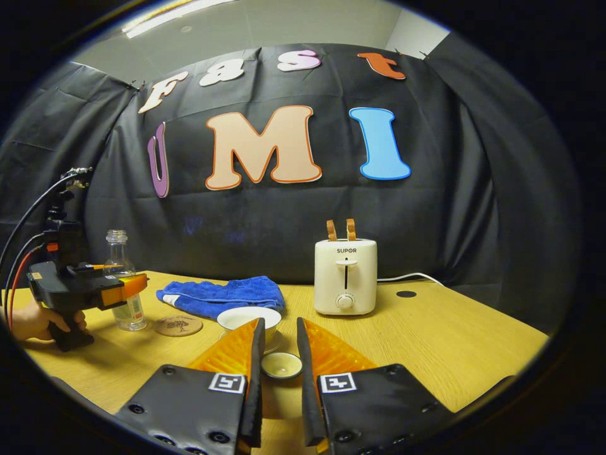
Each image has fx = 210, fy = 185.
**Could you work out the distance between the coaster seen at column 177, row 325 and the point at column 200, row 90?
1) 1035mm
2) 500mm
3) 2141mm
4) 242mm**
1) 1035mm

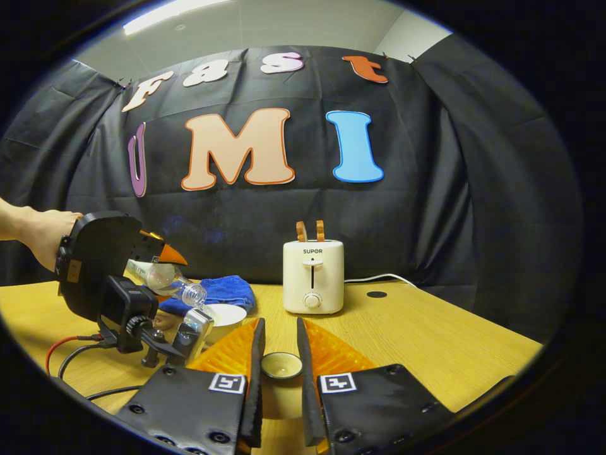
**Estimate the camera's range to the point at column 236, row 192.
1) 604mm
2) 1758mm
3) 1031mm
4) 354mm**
1) 604mm

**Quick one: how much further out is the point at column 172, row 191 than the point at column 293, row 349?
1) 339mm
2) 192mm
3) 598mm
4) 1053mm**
1) 339mm

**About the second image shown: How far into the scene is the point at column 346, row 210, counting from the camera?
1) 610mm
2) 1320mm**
1) 610mm

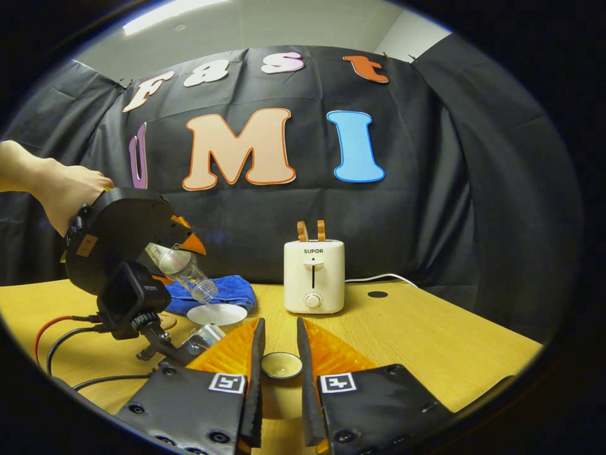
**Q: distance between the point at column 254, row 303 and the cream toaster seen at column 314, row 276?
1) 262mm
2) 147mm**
2) 147mm

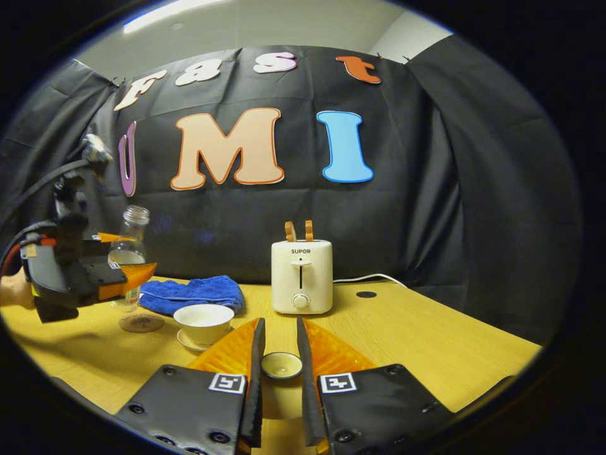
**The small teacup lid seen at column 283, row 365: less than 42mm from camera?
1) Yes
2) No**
2) No

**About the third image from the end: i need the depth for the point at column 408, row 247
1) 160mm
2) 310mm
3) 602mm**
3) 602mm

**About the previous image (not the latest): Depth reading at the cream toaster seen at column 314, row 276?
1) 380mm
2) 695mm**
1) 380mm

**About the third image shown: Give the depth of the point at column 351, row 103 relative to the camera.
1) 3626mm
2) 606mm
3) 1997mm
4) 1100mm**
2) 606mm

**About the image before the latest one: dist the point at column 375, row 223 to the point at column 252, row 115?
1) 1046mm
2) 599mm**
2) 599mm

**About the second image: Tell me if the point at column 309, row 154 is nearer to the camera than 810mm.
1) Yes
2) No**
1) Yes

